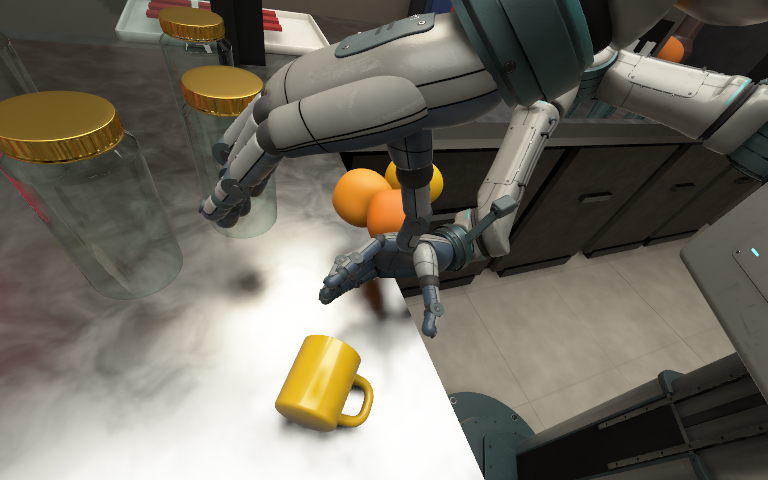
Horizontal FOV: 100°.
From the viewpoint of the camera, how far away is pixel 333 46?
14.0cm

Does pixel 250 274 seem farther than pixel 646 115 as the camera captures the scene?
No

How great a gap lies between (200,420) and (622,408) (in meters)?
0.838

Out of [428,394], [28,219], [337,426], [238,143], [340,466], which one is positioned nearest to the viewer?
[238,143]

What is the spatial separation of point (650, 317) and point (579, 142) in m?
1.327

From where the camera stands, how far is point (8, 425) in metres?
0.304

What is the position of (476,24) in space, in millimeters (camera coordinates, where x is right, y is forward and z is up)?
(30, 105, 70)

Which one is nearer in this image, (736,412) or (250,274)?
(250,274)

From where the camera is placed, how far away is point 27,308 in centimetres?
37.6

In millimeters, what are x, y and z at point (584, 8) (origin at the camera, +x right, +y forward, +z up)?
(60, 98, 70)

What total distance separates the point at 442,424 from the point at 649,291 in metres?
2.225

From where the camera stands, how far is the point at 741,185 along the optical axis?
2066mm

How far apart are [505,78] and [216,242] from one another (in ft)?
1.581

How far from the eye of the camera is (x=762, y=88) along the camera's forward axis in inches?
16.44

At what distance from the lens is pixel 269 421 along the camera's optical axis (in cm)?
34.7

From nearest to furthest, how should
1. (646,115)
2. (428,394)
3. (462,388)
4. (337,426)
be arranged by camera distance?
(337,426) < (428,394) < (646,115) < (462,388)

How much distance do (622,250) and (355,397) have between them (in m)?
2.409

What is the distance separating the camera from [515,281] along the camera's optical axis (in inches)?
71.49

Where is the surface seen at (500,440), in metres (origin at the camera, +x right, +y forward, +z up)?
(0.390, 1.091, -0.672)

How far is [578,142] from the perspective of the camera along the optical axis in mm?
1129

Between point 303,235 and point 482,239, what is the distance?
280 millimetres

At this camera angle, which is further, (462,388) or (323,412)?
(462,388)

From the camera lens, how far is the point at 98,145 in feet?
0.924
